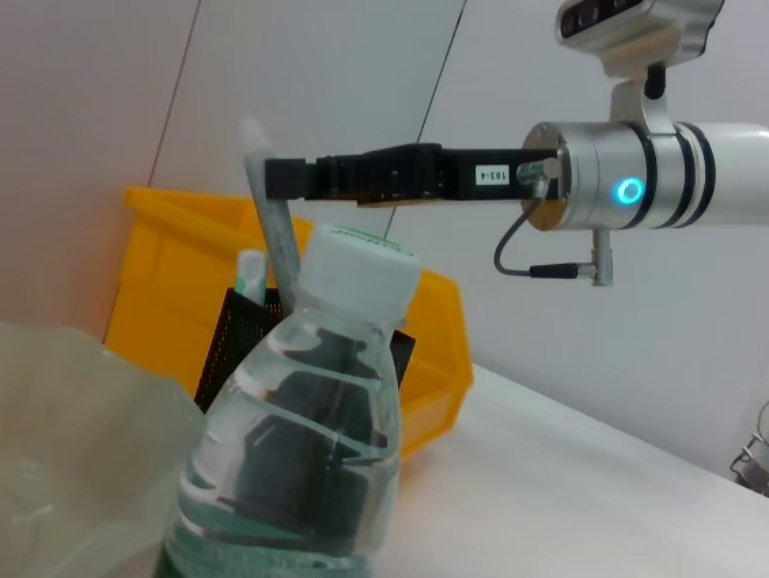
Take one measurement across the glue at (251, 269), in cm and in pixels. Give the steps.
Actual size ~ 2.4 cm
Edge pixels: (249, 298), (253, 250)
Apparent size = sqrt((253 - 249)**2 + (298 - 250)**2) = 48 px
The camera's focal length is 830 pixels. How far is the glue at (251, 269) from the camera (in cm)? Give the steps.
Depth = focal length * actual size / apparent size = 830 * 2.4 / 48 = 41.5 cm
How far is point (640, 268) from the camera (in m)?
0.829
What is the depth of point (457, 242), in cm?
90.6
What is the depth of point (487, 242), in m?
0.892
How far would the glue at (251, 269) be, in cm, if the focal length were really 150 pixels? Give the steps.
Depth = focal length * actual size / apparent size = 150 * 2.4 / 48 = 7.5 cm
